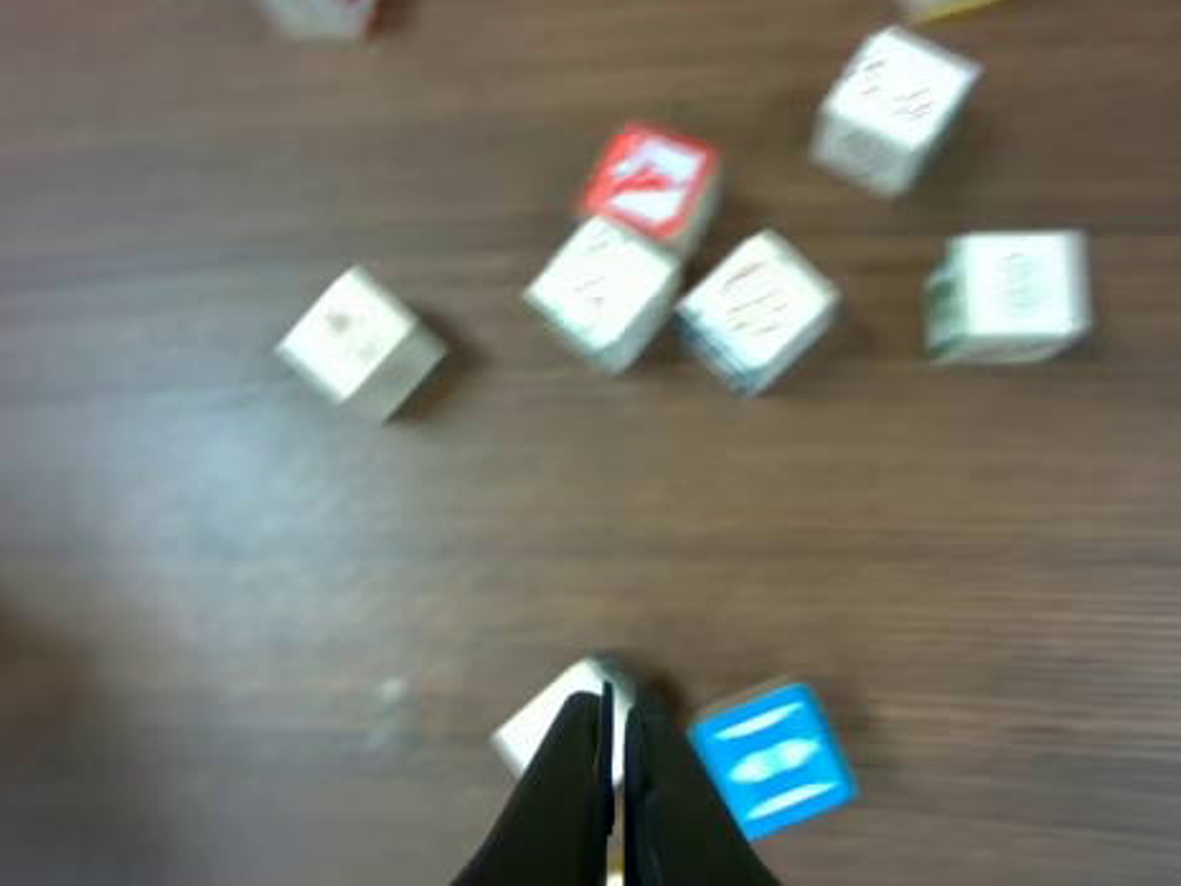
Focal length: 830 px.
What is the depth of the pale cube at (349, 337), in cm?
24.5
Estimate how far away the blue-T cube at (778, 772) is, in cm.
19.2
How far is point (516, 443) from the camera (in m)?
0.258
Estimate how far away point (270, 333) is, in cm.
27.6
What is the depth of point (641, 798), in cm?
6.8
